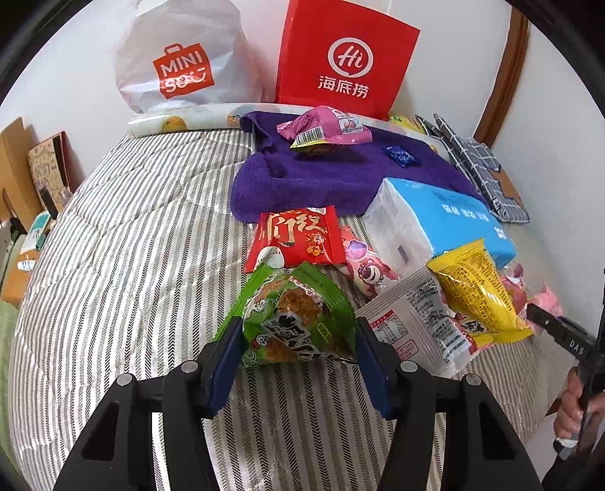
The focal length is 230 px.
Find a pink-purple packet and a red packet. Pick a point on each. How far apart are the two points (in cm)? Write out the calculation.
Pink-purple packet: pixel (325, 128), depth ≈ 24.2 cm
Red packet: pixel (295, 240), depth ≈ 15.7 cm
Difference in the image plane ≈ 14.8 cm
Depth difference = 24.2 − 15.7 = 8.5 cm
Straight-line distance = √(difference in the image plane² + depth difference²) = √(14.8² + 8.5²) = 17.1 cm
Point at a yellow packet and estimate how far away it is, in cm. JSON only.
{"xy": [478, 291], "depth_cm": 11.2}
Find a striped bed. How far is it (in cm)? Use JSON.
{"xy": [132, 246], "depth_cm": 15.8}
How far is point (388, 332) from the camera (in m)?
0.130
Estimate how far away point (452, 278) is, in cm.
12.2
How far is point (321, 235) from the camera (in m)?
0.163
